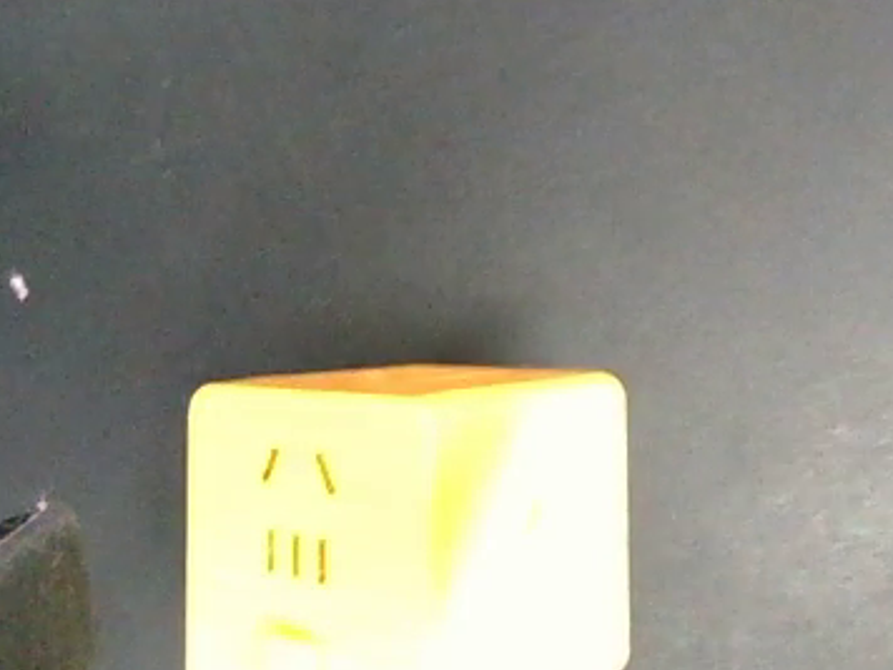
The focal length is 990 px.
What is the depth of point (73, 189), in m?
0.22
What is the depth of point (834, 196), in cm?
23.9
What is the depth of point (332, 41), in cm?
23.1
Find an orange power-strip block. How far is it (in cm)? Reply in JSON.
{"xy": [407, 530], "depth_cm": 15.0}
